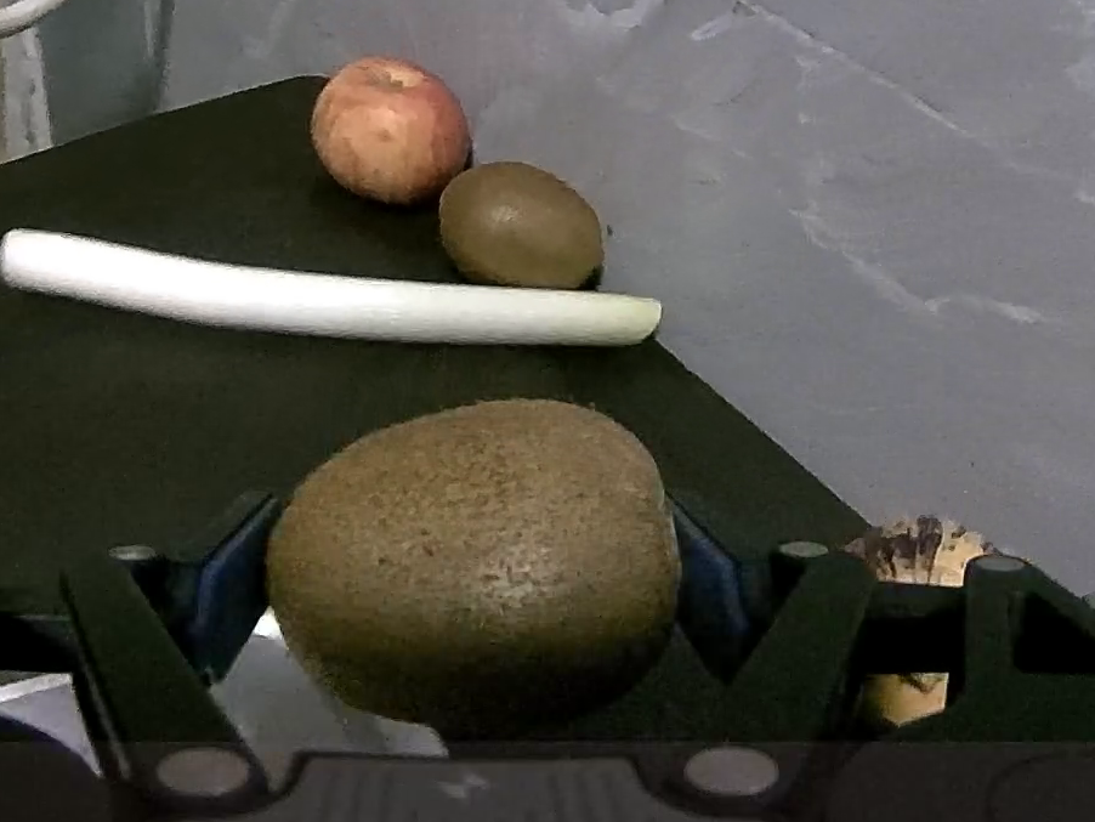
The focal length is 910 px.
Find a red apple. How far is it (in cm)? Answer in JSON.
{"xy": [387, 126], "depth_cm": 36.0}
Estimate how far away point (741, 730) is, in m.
0.067
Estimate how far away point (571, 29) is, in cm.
33.7
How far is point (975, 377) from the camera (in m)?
0.255
